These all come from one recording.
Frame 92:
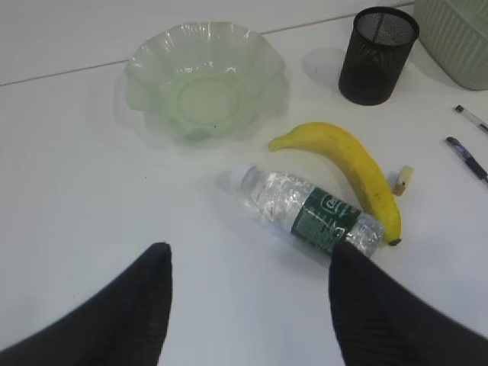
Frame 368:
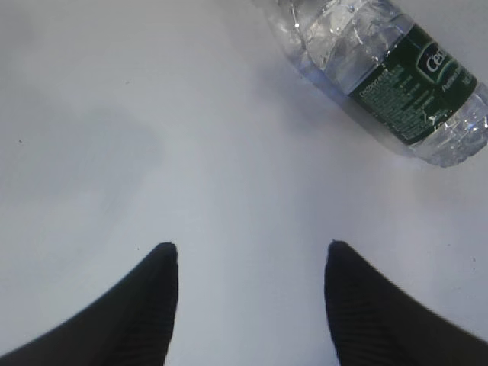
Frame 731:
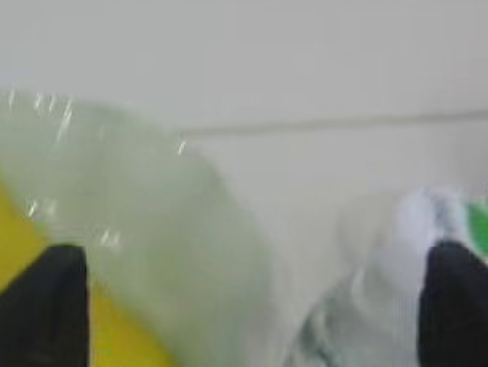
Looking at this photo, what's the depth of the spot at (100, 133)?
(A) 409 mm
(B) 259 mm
A
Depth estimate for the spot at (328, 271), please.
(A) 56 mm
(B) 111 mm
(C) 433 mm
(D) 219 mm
C
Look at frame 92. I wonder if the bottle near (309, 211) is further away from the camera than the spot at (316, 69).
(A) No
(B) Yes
A
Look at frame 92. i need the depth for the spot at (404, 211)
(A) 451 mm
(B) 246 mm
A
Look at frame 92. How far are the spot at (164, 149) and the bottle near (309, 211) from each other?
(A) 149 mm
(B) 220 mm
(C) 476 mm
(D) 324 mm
B
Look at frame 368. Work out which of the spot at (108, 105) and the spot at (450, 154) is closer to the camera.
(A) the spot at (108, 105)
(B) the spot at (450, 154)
B
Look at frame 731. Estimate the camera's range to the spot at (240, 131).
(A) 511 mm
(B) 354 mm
A
